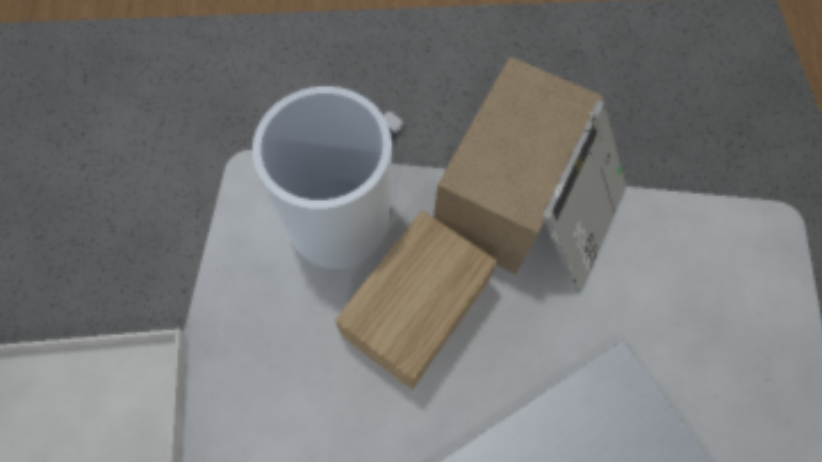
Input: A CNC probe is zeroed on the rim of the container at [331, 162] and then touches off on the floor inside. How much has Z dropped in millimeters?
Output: 116 millimetres
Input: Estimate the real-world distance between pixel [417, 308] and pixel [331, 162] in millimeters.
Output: 128 millimetres
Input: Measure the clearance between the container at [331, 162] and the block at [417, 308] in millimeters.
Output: 15 millimetres
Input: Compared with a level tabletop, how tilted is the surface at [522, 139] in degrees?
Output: 0°
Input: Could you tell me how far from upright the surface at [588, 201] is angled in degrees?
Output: 27°
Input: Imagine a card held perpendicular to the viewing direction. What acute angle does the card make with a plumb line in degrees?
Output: 69°
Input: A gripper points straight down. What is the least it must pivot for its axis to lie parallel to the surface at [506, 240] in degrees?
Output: 0°
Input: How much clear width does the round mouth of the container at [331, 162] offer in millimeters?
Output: 71 millimetres
